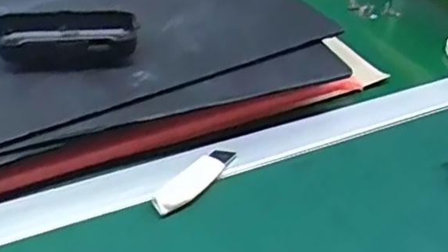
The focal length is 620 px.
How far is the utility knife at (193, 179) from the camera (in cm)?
49.4
